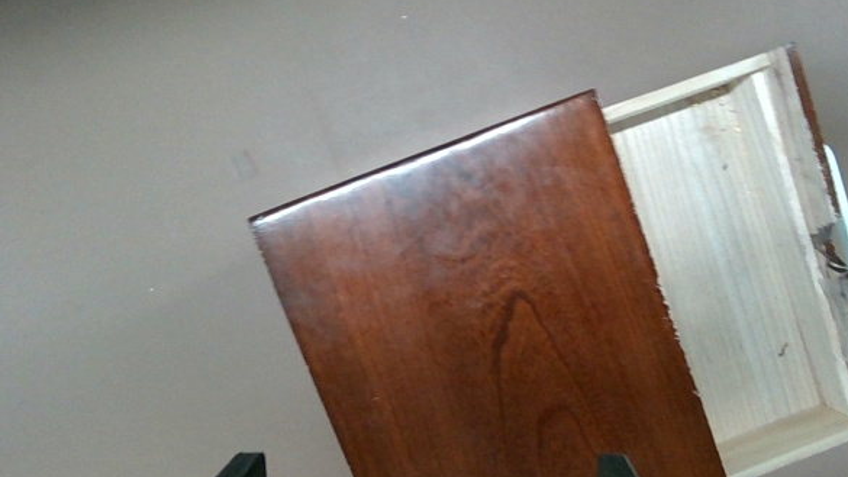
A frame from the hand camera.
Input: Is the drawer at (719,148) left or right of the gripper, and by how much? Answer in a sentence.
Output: The side-to-side move that centers the gripper on the drawer at (719,148) is 22.8 centimeters to the right.
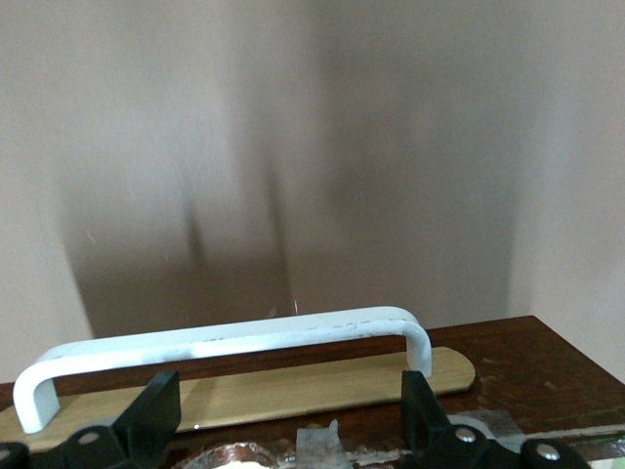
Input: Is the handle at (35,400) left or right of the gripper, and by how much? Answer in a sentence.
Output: The side-to-side move that centers the gripper on the handle at (35,400) is 11.2 centimeters to the left.
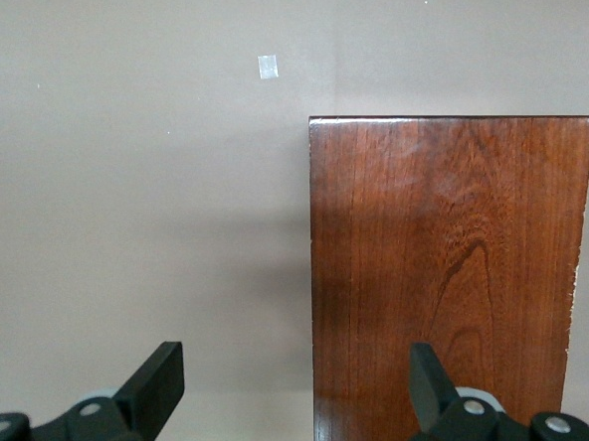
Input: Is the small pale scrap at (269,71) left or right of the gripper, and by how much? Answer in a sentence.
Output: The side-to-side move that centers the gripper on the small pale scrap at (269,71) is 6.2 centimeters to the left.
